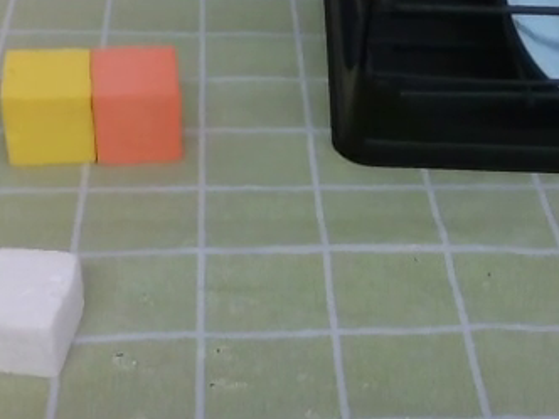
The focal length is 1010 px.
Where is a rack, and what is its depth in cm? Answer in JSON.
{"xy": [436, 88], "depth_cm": 46.2}
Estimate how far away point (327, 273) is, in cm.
41.2
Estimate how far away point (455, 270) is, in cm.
41.6
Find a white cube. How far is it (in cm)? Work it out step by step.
Location: (17, 312)
Endpoints: (12, 373), (24, 249)
Apparent size = sqrt((24 - 12)^2 + (373 - 249)^2) = 125 px
True size ≈ 4.5 cm
Depth = focal length * true size / apparent size = 1010 * 4.5 / 125 = 36.4 cm
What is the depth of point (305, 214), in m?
0.439
